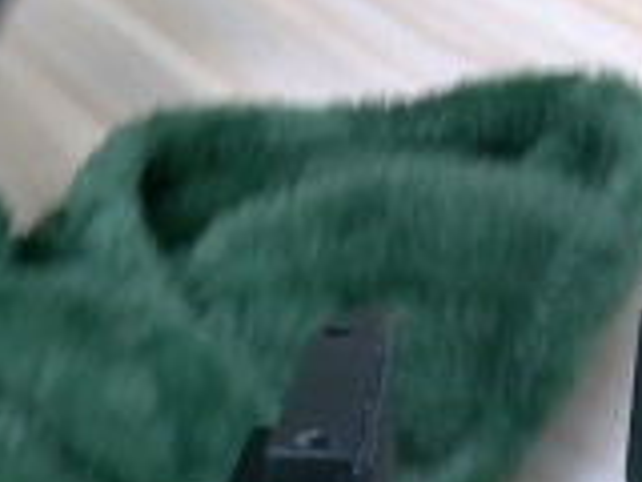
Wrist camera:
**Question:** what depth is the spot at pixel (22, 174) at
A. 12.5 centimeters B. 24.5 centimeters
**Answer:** B

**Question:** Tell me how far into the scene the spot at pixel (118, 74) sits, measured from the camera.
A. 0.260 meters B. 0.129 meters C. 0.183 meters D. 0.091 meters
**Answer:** A

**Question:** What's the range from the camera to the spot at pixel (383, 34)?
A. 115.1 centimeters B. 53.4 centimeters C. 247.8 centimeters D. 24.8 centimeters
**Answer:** D

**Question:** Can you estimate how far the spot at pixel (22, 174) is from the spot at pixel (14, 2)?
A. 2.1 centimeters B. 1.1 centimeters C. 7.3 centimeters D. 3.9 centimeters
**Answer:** C

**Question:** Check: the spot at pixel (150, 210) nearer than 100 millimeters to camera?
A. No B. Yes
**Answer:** A

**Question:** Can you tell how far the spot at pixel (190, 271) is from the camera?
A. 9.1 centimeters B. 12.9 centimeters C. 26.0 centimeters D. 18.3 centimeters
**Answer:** D

